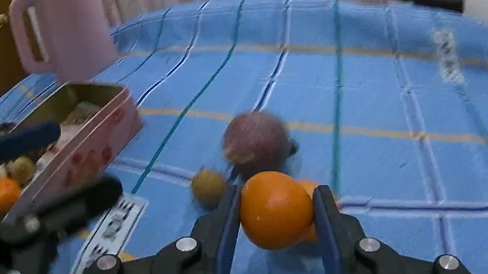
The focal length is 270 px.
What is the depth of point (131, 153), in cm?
23.5
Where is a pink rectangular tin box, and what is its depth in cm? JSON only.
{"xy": [96, 128], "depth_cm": 20.8}
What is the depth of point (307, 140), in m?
0.23
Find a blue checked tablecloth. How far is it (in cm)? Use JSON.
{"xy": [404, 106], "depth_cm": 25.1}
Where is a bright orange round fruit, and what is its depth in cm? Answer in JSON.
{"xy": [276, 210], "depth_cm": 10.4}
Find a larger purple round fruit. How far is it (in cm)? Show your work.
Location: (256, 144)
Opposite edges: (223, 151), (289, 135)
Size in the image = √((289 − 223)² + (151 − 135)²) = 68 px
Actual size ≈ 4.7 cm
Distance = focal length × actual size / size in the image = 270 × 4.7 / 68 = 18.7 cm
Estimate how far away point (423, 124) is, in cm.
22.7
